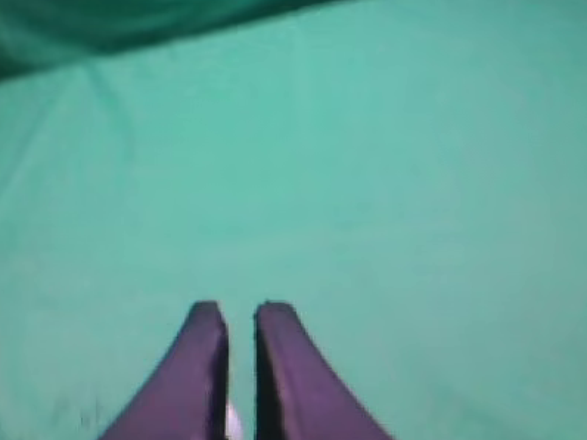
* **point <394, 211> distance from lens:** 382 mm
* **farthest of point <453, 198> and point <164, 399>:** point <453, 198>
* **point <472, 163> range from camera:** 396 mm
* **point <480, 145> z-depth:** 406 mm
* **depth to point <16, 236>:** 447 mm
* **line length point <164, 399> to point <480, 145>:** 346 mm
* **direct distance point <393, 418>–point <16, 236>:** 269 mm
